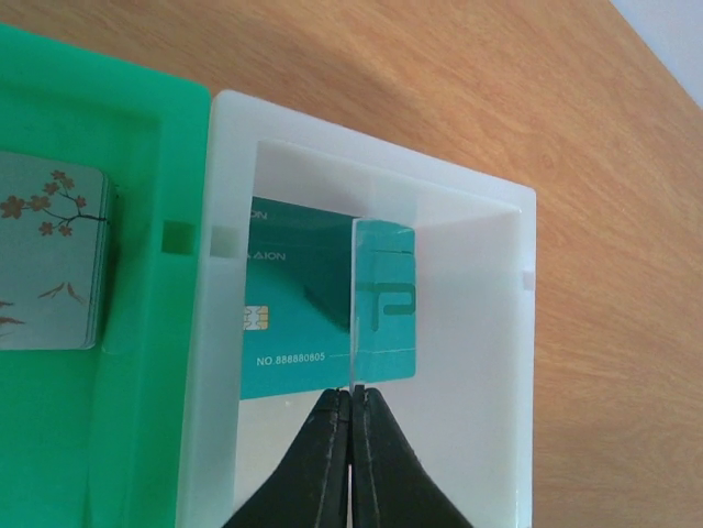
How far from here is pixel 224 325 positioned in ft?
0.309

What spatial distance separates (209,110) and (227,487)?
0.083 metres

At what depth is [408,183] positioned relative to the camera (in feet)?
0.429

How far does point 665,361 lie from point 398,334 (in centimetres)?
34.2

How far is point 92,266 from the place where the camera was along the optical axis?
0.126 metres

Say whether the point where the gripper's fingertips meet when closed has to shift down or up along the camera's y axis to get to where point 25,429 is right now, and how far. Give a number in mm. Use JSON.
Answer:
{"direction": "down", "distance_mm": 19}

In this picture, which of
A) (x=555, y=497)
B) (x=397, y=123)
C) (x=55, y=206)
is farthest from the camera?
(x=555, y=497)

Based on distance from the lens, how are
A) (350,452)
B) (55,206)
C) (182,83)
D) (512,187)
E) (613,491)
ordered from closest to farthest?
(350,452) → (182,83) → (55,206) → (512,187) → (613,491)

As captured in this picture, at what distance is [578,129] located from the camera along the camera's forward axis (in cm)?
32.8

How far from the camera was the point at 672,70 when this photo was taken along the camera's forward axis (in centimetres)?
43.0

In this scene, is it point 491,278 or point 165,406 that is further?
point 491,278

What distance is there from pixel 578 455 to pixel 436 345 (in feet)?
0.671

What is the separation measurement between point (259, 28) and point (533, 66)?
206 millimetres

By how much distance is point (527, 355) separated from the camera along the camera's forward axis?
0.154 meters

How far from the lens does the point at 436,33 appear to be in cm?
24.9

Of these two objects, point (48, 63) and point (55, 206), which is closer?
point (48, 63)

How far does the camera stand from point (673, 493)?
14.99 inches

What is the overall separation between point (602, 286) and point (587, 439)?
0.379ft

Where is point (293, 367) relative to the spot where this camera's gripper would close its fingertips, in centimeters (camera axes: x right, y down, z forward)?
(-2.0, 0.5, 6.0)

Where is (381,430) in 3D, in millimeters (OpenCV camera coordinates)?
(6, 29, 73)

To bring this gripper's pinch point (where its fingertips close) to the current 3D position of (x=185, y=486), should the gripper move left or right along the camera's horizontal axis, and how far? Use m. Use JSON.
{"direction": "left", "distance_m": 0.034}

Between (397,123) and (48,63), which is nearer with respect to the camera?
(48,63)

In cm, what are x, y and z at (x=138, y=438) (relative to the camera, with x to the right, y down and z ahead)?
(-4.1, 3.5, 8.4)

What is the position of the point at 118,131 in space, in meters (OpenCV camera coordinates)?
(-0.053, -0.030, 0.098)

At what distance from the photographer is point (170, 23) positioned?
168mm

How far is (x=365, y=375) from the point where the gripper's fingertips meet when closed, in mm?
78

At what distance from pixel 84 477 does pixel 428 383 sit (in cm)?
13.1
